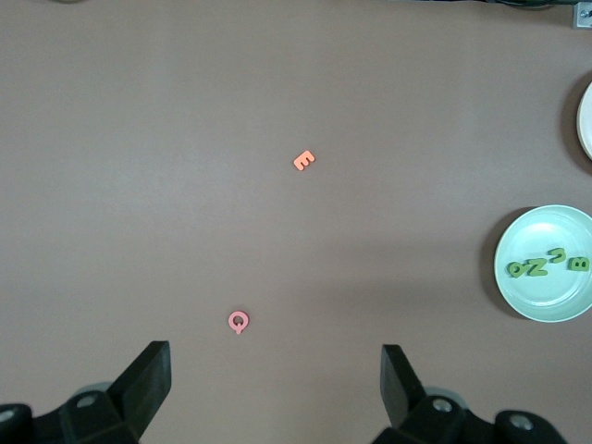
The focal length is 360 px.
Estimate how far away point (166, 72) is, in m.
0.588
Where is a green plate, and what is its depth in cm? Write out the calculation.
Position in the image: (558, 296)
Opposite edges: (542, 206), (542, 321)
Size in the image = 321 - 206 = 115 px
Physical size ~ 19.5 cm
Distance from the camera = focal length * physical size / size in the image = 360 * 19.5 / 115 = 61.0 cm
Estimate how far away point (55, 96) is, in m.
0.585
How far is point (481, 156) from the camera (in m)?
0.609
